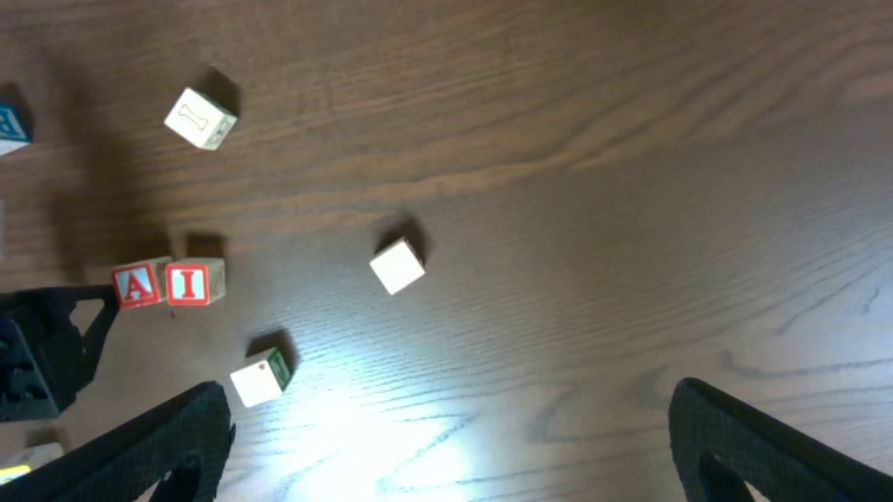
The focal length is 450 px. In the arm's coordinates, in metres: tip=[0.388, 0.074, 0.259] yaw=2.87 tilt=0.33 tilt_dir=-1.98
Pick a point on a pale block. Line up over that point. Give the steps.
Pale block: pixel (395, 264)
Going straight down, the gripper lands at: (428, 259)
Gap right in the picture ≈ -0.024 m
Gap up in the picture ≈ 0.001 m
Picture right, in the arm's axes = (cos(yaw), sin(yaw)) = (cos(2.87), sin(2.87)) = (-0.963, 0.268)
Picture up, in the arm's axes = (-sin(yaw), cos(yaw)) = (-0.268, -0.963)
Move = gap right × picture right + gap up × picture up = -0.024 × (-0.963, 0.268) + 0.001 × (-0.268, -0.963) = (0.023, -0.007) m
New position = tip + move = (0.388, 0.074) + (0.023, -0.007) = (0.411, 0.067) m
Length of the move = √(0.023² + (-0.007)²) = 0.024 m
Lined up to begin with (within 0.02 m)? 0.024 ≥ 0.02, so no
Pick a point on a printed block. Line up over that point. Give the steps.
Printed block: pixel (141, 287)
Going straight down, the gripper lands at: (428, 259)
Gap right in the picture ≈ -0.206 m
Gap up in the picture ≈ -0.017 m
Picture right, in the arm's axes = (cos(yaw), sin(yaw)) = (cos(2.87), sin(2.87)) = (-0.963, 0.268)
Picture up, in the arm's axes = (-sin(yaw), cos(yaw)) = (-0.268, -0.963)
Move = gap right × picture right + gap up × picture up = -0.206 × (-0.963, 0.268) + (-0.017) × (-0.268, -0.963) = (0.203, -0.039) m
New position = tip + move = (0.388, 0.074) + (0.203, -0.039) = (0.591, 0.035) m
Length of the move = √(0.203² + (-0.039)²) = 0.207 m
Lined up to begin with (within 0.02 m)? 0.207 ≥ 0.02, so no
